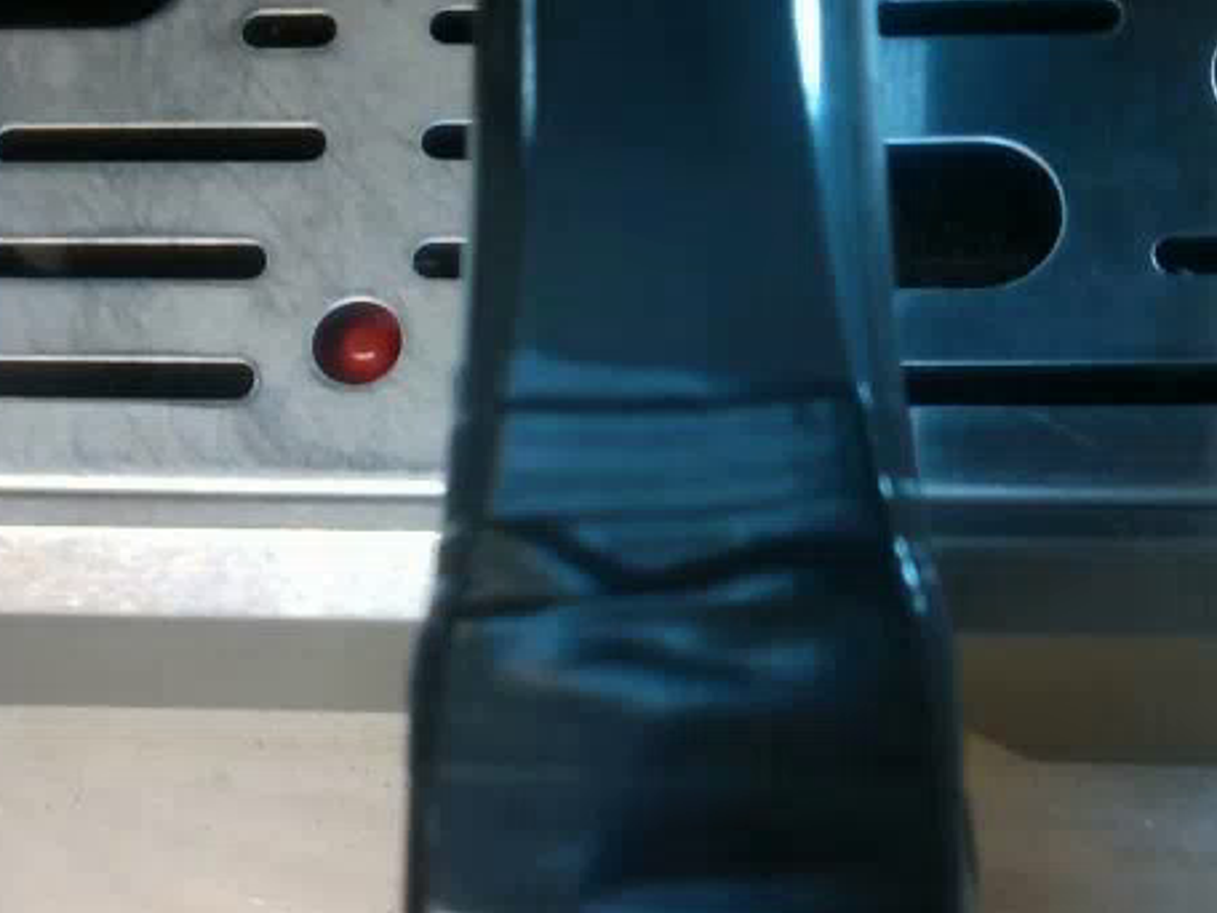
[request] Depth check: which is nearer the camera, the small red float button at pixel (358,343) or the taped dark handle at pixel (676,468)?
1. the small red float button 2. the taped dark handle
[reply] 2.
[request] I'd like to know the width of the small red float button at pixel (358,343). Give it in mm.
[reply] 11mm
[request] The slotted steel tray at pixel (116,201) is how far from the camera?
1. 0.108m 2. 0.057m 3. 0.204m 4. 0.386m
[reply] 3.
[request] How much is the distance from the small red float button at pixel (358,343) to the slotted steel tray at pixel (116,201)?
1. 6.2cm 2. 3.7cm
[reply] 2.
